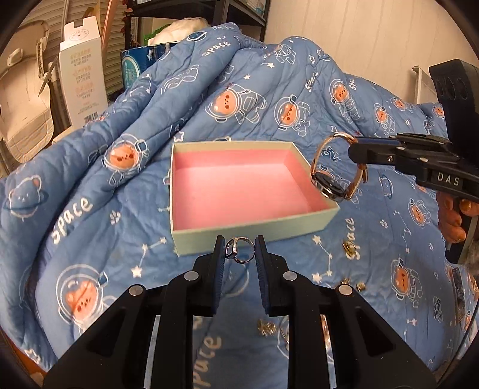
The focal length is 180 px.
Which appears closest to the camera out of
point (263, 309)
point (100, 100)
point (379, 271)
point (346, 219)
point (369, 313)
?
point (369, 313)

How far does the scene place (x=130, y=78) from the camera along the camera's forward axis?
1.266ft

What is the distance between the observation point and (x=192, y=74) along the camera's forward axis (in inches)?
10.73

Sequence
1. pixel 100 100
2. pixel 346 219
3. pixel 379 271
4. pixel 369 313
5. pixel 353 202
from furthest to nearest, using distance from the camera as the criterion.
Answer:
1. pixel 100 100
2. pixel 353 202
3. pixel 346 219
4. pixel 379 271
5. pixel 369 313

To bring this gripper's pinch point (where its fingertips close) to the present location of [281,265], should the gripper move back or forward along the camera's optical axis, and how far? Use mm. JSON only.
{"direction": "back", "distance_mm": 42}

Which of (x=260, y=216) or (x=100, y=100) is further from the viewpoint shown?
(x=100, y=100)

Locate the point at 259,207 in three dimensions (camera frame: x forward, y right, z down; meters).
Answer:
(0.257, 0.030, 0.020)

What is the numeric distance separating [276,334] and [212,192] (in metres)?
0.201

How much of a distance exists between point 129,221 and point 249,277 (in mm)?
159

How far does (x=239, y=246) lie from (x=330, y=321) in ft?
0.519

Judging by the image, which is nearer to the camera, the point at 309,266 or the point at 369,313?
the point at 369,313

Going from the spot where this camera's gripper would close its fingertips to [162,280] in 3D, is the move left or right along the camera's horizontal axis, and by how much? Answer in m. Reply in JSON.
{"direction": "left", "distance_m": 0.077}

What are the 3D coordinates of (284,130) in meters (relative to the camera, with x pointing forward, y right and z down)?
(0.372, 0.099, -0.136)

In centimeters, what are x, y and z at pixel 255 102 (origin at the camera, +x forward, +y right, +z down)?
(31.5, 3.2, -17.2)

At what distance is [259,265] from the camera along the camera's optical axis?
9.5cm

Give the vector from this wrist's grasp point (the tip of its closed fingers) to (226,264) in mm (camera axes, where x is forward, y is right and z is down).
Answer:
(62, -13, 44)

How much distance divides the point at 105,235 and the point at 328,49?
1.497 meters

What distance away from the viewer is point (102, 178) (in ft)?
0.632

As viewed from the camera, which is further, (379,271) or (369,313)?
(379,271)

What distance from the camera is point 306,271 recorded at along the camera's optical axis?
19.6 centimetres

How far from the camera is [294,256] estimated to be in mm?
207

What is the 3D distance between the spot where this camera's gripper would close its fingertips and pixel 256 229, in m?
0.059

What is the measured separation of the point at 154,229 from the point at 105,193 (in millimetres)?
85

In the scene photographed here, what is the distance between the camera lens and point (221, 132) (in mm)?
325

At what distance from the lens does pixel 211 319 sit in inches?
5.71

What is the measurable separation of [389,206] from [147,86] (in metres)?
0.571

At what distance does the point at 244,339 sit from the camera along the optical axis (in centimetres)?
13.4
